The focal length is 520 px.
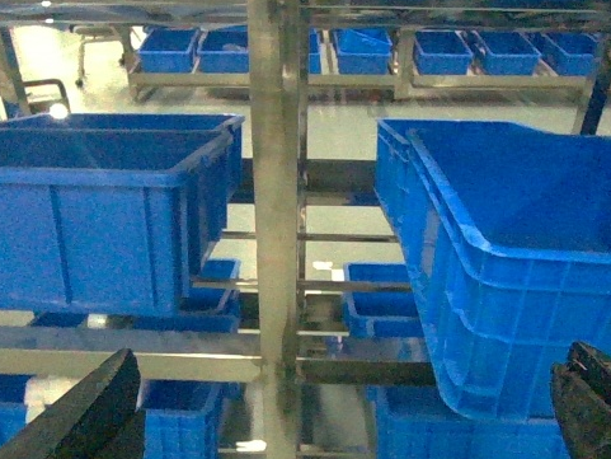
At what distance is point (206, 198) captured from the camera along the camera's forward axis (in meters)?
0.70

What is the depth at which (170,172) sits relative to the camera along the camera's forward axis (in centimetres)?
53.6

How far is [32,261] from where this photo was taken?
0.57 m

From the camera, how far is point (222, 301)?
1137 mm

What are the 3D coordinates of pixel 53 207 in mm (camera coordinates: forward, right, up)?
(542, -266, 23)

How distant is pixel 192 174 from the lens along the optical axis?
59.5 centimetres

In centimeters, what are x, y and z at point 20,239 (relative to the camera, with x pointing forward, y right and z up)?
(56.0, -31.1, -1.1)

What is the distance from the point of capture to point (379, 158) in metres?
1.12

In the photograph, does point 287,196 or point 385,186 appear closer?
point 287,196

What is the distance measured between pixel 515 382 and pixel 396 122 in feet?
2.78

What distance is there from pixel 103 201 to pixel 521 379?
0.44 metres

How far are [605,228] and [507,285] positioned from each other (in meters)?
0.51

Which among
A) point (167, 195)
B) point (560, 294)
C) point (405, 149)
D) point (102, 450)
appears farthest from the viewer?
point (405, 149)

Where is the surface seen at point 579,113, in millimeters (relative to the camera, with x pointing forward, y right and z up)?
(1152, 618, 261)

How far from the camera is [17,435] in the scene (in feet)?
0.24

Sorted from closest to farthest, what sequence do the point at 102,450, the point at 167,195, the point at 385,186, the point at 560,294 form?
1. the point at 102,450
2. the point at 560,294
3. the point at 167,195
4. the point at 385,186

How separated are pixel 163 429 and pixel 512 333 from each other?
0.59 m

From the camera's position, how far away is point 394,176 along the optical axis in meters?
0.86

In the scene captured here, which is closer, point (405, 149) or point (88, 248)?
point (88, 248)

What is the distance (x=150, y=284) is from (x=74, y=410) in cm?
51.5

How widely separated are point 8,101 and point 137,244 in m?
0.81

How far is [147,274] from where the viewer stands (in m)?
0.57

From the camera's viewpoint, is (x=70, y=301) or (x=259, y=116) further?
(x=70, y=301)
